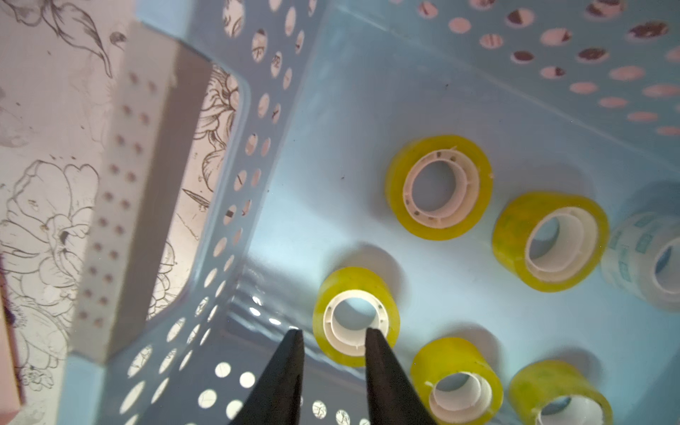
Prompt: In a straight line, how far is the yellow tape roll @ (445, 223) from the fingertips, in millimeters?
Response: 76

